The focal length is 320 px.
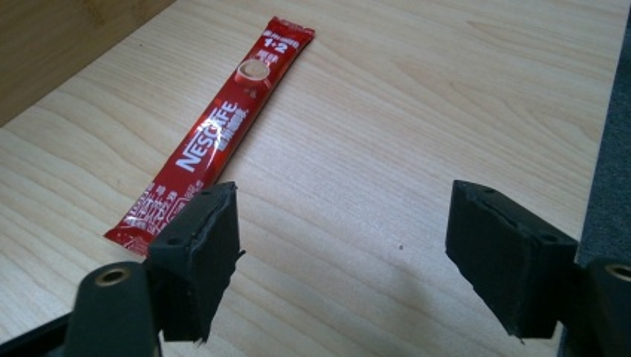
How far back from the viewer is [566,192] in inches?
5.42

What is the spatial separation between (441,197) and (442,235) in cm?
1.8

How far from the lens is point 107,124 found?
0.166 metres

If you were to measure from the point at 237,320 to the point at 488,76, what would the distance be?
0.560ft

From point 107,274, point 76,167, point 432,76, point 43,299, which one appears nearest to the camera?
point 107,274

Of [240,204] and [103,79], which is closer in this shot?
[240,204]

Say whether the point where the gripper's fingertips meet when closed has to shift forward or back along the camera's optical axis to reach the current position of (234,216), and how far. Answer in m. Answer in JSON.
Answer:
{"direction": "back", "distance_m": 0.023}

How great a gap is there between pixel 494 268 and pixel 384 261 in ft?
0.176

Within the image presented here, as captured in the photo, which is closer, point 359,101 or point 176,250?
point 176,250

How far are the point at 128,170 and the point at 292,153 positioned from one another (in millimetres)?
77

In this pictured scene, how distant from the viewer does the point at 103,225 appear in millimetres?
138

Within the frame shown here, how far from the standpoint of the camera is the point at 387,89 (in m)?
0.170

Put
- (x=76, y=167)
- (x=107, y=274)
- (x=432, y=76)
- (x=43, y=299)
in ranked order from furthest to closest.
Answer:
(x=432, y=76)
(x=76, y=167)
(x=43, y=299)
(x=107, y=274)

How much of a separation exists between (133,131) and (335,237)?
115 millimetres

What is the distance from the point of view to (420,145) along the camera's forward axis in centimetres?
15.2

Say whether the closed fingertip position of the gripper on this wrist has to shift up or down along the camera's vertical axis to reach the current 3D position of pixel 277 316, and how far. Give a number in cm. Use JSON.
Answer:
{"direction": "down", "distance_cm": 4.4}

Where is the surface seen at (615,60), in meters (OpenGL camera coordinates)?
(0.163, 0.064, -0.175)

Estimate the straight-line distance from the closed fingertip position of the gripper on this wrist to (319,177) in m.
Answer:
0.034

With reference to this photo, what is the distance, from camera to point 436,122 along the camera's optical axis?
0.159 meters

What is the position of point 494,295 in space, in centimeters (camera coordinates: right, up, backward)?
(4.2, -2.8, -7.6)

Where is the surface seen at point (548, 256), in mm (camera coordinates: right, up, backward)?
(46, -16, -64)

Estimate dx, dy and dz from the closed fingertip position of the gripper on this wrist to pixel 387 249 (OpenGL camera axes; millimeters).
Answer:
(20, -22, -16)

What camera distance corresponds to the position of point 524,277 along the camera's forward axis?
0.067 metres

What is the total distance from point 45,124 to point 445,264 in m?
0.206

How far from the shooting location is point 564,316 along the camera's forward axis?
6.5 cm

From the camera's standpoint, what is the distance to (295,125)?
0.161 m

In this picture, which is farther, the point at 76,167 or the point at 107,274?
the point at 76,167
